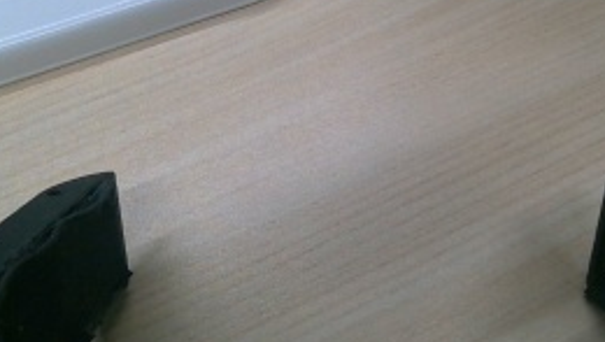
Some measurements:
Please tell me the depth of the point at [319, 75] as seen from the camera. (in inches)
The depth is 4.8 in.

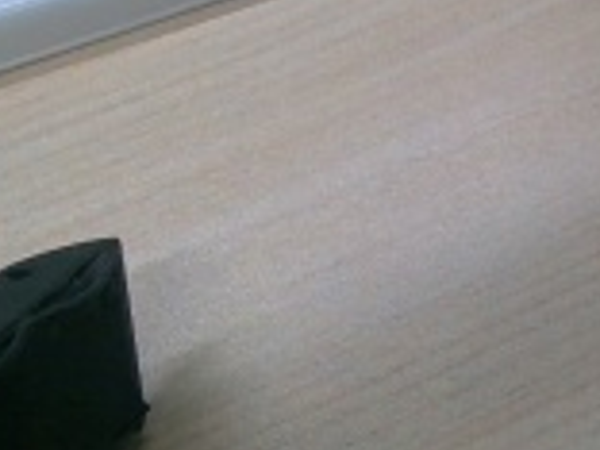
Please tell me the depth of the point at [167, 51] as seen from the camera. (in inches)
The depth is 5.1 in.

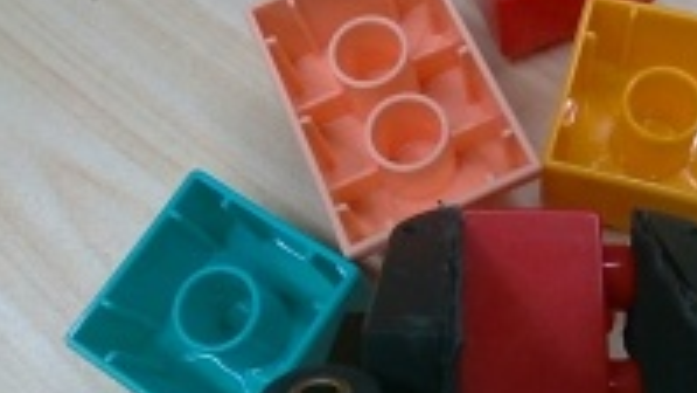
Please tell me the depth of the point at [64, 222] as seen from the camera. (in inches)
The depth is 6.0 in.

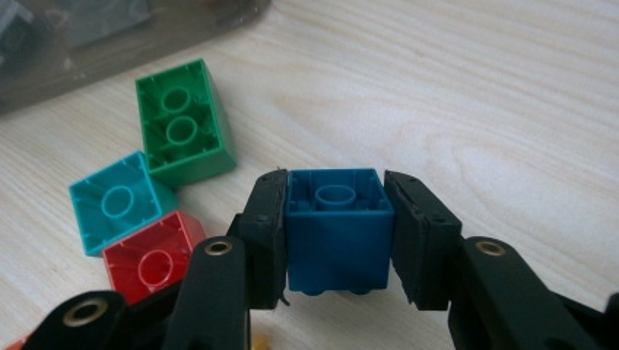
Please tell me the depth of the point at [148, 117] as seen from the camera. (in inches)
The depth is 5.4 in.

